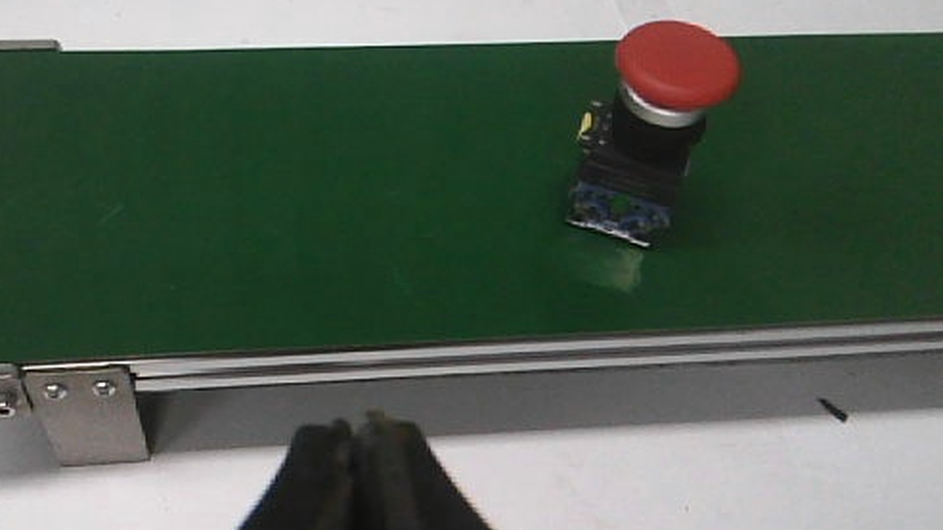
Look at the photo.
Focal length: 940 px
<question>If the robot shifts sideways to the camera's right, does it go toward or away from the red button at 674,64?
[A] away from [B] toward</question>
<answer>B</answer>
<question>Relative to the red button at 674,64, is steering to the left a move away from or toward it?
[A] toward [B] away from</question>
<answer>B</answer>
